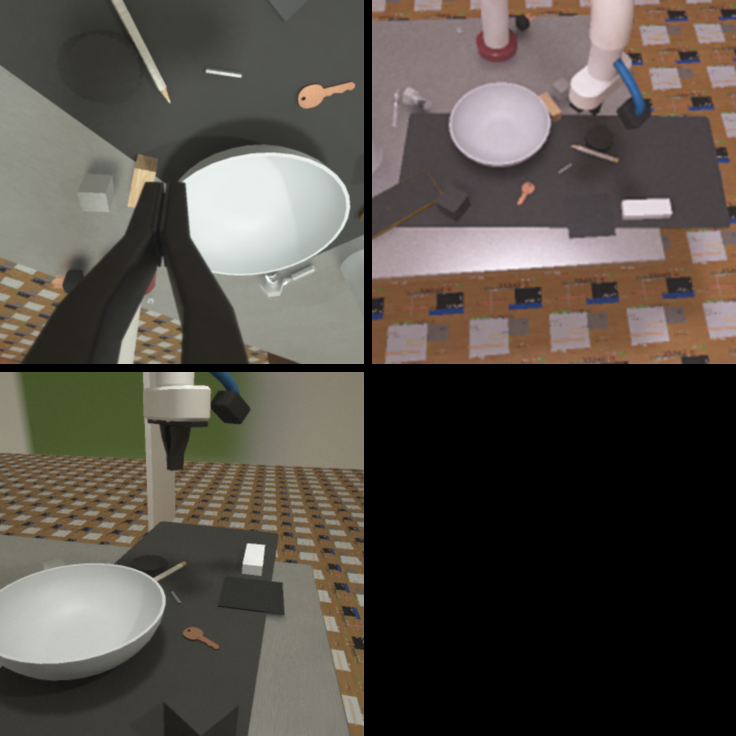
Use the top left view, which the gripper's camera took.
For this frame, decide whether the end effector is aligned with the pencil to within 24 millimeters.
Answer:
No
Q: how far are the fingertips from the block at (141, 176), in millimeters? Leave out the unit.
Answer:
187
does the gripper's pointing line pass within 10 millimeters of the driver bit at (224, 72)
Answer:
No
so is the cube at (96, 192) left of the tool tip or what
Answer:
Yes
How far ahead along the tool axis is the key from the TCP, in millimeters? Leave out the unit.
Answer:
165
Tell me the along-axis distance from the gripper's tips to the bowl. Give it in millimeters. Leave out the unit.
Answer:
165
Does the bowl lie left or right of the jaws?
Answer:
right
